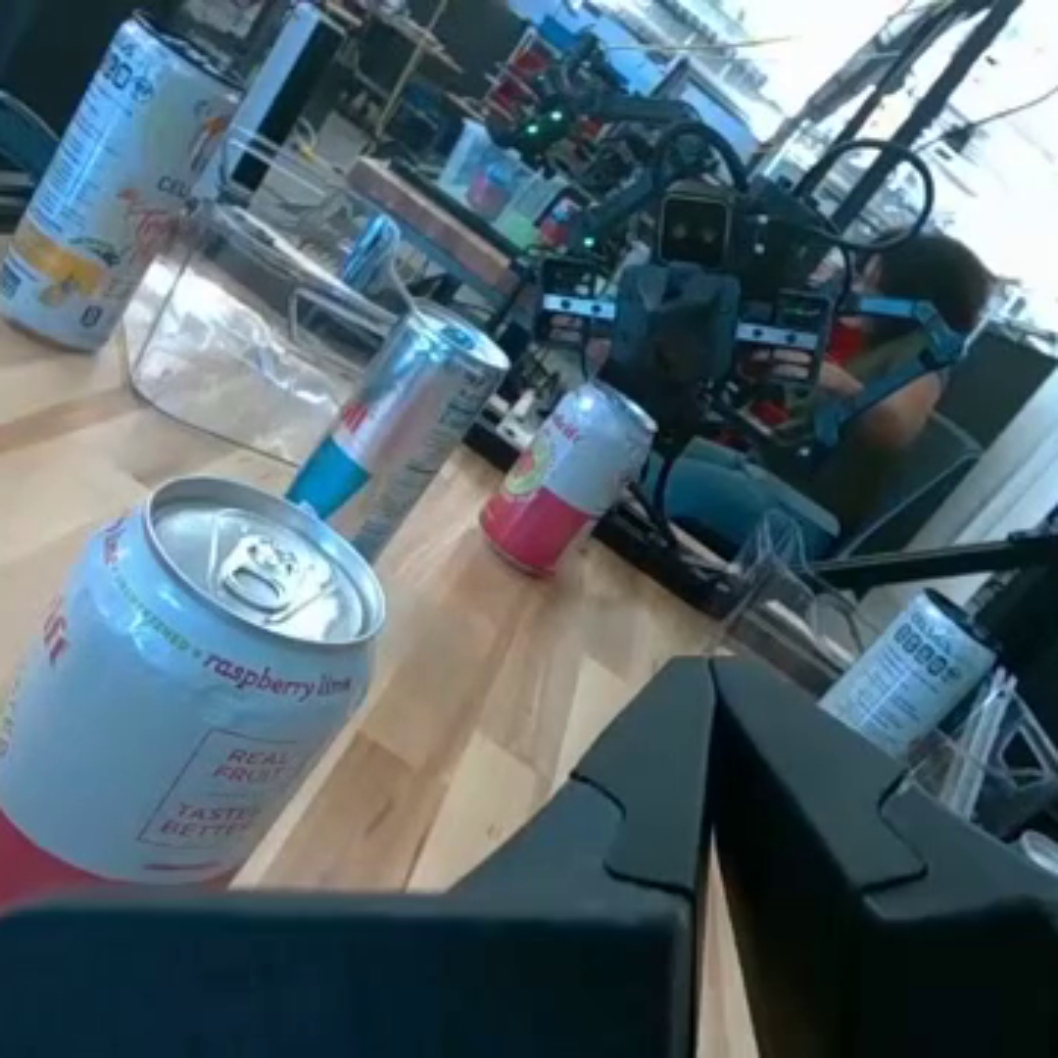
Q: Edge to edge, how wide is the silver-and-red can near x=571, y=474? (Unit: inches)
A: About 2.4 inches
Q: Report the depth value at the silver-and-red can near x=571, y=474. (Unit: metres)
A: About 0.589 metres
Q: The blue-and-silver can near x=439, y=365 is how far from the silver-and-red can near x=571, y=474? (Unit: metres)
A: About 0.194 metres
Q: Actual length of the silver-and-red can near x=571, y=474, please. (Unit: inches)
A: About 4.9 inches
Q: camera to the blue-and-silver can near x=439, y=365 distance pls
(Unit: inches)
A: About 15.9 inches
